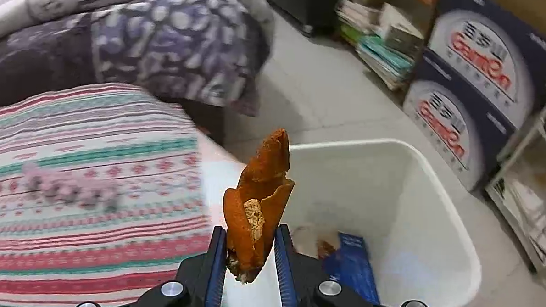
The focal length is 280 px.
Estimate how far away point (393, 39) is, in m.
0.752
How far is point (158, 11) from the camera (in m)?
0.410
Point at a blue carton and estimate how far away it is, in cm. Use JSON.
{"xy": [353, 266], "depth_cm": 39.5}
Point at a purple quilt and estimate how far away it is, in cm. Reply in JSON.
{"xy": [119, 37], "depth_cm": 40.0}
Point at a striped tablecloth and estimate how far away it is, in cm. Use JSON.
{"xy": [27, 276], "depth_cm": 19.3}
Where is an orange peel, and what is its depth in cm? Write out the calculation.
Position in the image: (259, 202)
Endpoints: (225, 192), (283, 213)
Size in pixels = √((283 - 225)² + (213 - 192)²) = 62 px
True size ≈ 2.6 cm
Depth = focal length × true size / size in pixels = 280 × 2.6 / 62 = 11.7 cm
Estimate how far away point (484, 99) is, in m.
0.505
